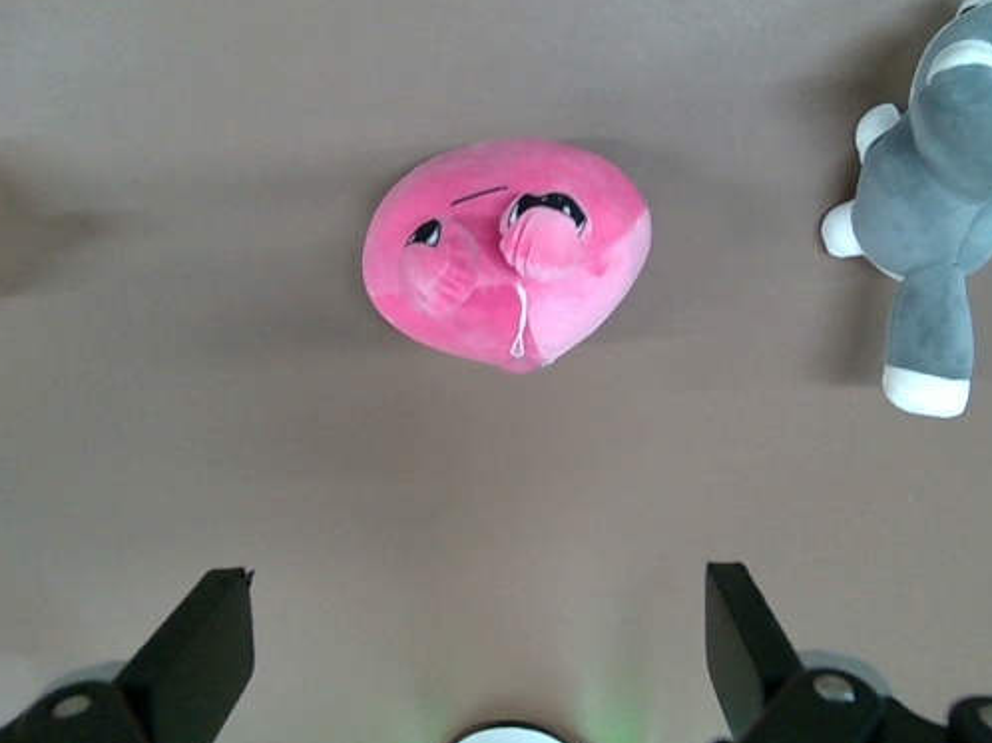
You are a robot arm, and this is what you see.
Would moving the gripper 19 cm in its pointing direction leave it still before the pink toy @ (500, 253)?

yes

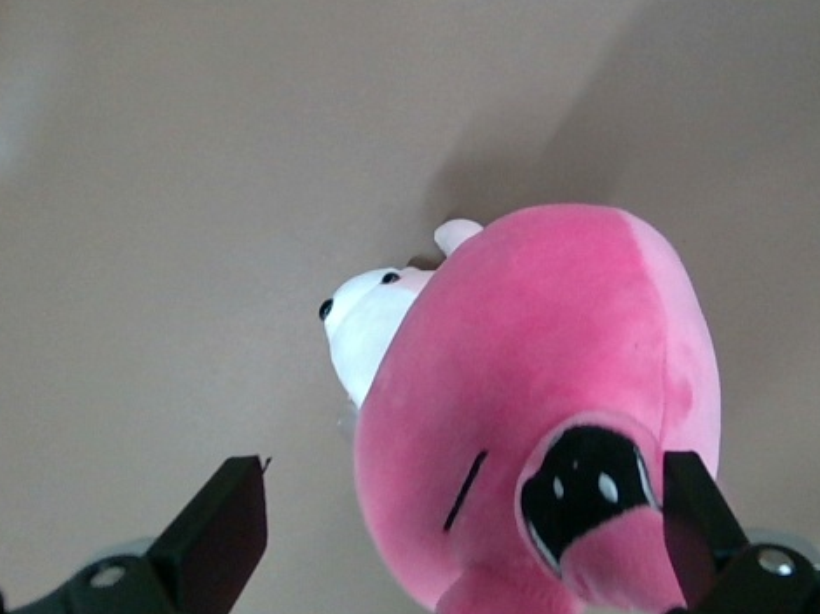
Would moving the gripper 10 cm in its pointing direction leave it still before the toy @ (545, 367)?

no

